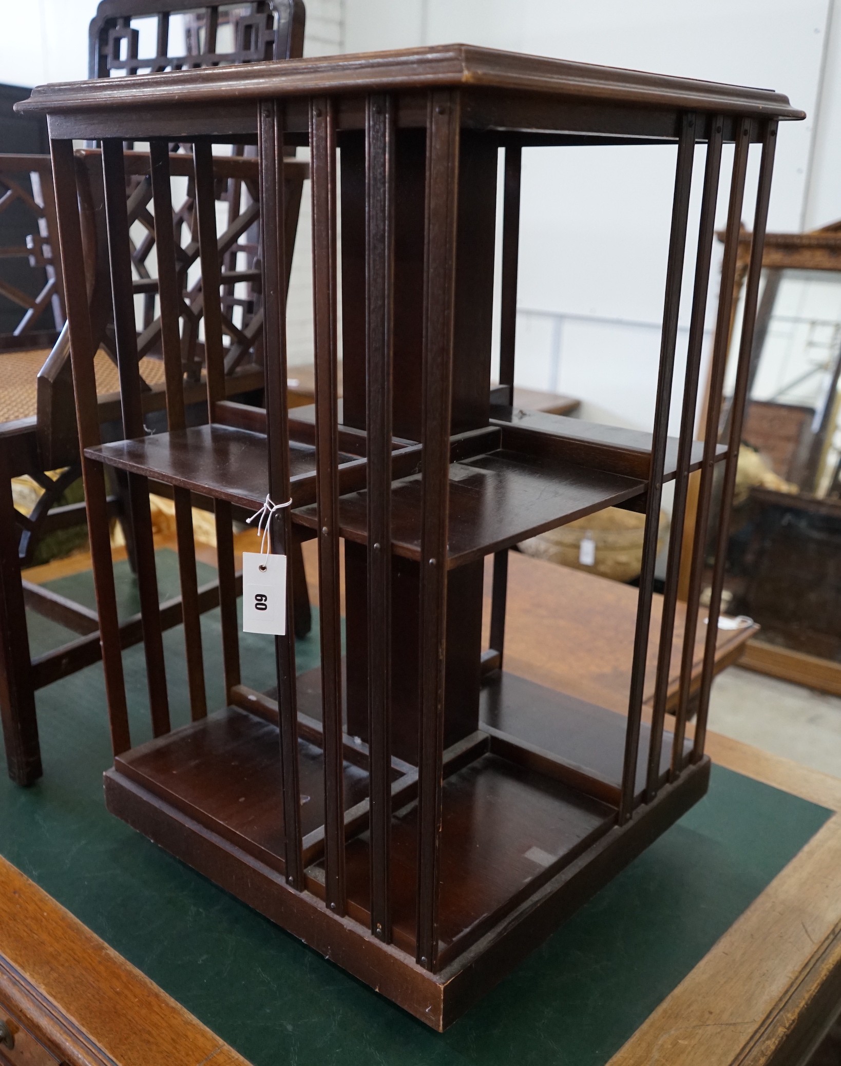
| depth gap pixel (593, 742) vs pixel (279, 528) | 30.3 cm |
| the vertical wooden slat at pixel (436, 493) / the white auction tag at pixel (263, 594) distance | 19.4 cm |
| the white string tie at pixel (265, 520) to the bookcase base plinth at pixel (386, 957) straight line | 36.3 cm |
